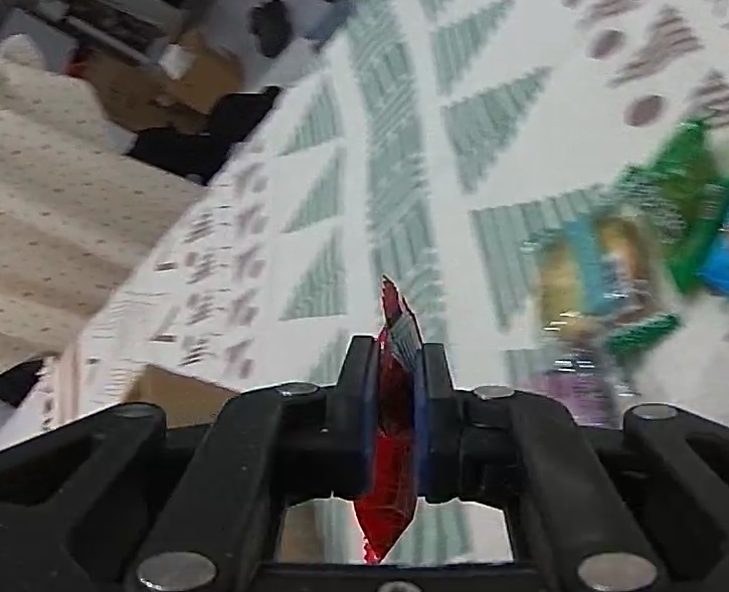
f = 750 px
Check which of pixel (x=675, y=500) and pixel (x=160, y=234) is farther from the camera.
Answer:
pixel (x=160, y=234)
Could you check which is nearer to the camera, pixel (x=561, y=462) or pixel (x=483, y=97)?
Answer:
pixel (x=561, y=462)
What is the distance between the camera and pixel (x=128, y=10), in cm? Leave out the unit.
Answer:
326.1
